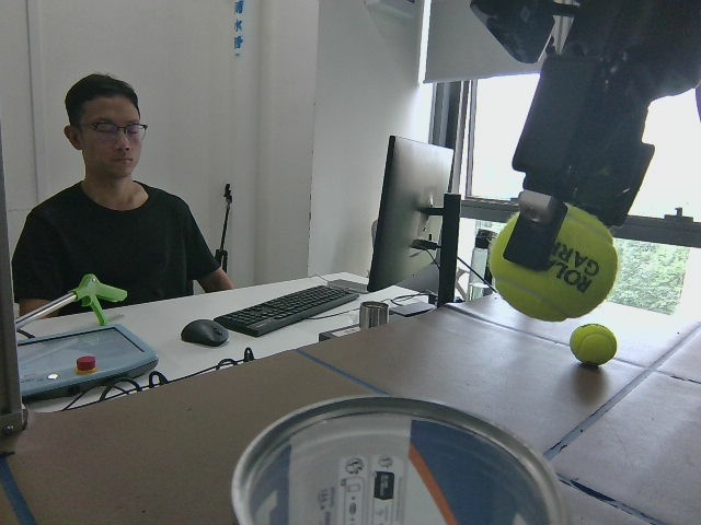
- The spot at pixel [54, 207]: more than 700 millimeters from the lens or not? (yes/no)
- yes
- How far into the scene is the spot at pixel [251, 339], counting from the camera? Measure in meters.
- Its depth is about 1.104 meters.
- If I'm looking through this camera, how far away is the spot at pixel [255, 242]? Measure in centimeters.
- The camera is 264.6 centimeters from the spot at pixel [255, 242].
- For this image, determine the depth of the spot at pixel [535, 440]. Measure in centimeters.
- It's roughly 56.8 centimeters from the lens.
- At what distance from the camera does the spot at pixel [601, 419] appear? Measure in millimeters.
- The spot at pixel [601, 419] sits about 627 millimeters away.
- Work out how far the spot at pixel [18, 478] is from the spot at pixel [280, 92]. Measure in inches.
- Roughly 86.6 inches in a straight line.
